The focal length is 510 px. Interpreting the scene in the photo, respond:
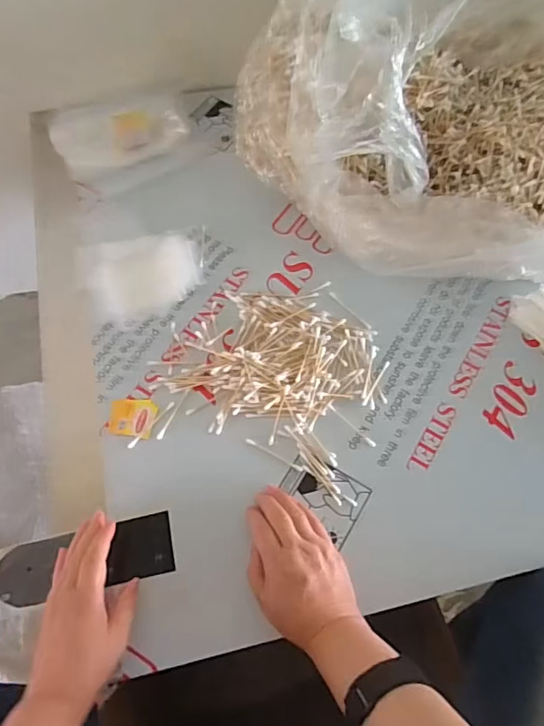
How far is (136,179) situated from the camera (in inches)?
28.98

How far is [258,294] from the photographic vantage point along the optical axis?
2.148ft

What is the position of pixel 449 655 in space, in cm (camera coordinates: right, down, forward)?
(19.4, 32.0, 55.4)

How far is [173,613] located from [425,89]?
0.681 metres

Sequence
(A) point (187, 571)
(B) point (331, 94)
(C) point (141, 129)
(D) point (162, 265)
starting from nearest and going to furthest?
(B) point (331, 94), (A) point (187, 571), (D) point (162, 265), (C) point (141, 129)

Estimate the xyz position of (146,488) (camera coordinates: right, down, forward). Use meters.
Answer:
(-0.143, 0.143, 0.577)

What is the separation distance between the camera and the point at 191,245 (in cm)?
67.3

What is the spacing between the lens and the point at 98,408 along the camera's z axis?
0.584m

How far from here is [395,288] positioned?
66.4 cm

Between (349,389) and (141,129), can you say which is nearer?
(349,389)

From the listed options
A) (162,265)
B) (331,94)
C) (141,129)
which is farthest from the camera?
(141,129)

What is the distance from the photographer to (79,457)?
1.823 feet

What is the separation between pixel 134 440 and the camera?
0.573 m

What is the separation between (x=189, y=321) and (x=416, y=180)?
0.310 m

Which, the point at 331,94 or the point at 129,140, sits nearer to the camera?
the point at 331,94

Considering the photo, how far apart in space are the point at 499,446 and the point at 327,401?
0.205 m

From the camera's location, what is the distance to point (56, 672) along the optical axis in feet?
1.337

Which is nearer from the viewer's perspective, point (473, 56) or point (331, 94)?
point (331, 94)

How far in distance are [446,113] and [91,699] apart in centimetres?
73.2

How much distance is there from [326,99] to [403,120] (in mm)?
88

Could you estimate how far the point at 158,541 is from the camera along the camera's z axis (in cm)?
52.7

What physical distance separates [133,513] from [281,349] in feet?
0.829

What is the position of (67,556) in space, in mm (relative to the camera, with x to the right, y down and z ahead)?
(-196, 186, 486)
